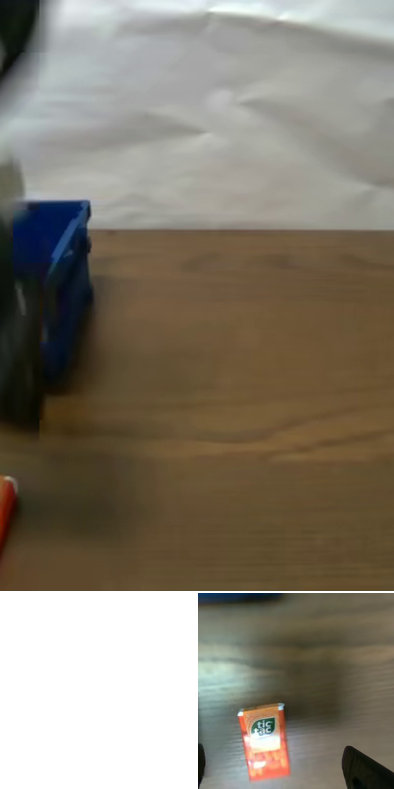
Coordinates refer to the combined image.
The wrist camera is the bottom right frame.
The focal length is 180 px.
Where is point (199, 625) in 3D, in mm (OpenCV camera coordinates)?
(-88, -60, 151)

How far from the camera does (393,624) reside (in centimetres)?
21.2

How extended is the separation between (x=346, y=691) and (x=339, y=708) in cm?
2.0

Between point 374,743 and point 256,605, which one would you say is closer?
point 256,605

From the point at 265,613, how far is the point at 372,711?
15.9cm

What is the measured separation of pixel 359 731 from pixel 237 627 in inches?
6.75

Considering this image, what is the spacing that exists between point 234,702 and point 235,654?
1.80 inches

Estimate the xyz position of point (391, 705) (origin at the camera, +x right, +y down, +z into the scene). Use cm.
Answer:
(10.9, 1.7, 22.1)

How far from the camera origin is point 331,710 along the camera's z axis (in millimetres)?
197

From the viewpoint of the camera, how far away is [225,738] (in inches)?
6.69

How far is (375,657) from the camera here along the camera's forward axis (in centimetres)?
21.0

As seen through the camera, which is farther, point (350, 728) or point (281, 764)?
point (350, 728)

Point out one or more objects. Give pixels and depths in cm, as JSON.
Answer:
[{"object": "orange box", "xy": [263, 741], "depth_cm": 15.7}]

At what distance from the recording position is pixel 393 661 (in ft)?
0.712

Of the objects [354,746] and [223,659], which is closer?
[223,659]

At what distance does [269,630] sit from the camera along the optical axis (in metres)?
0.168

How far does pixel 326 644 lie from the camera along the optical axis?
0.187 meters

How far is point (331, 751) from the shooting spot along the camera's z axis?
202mm
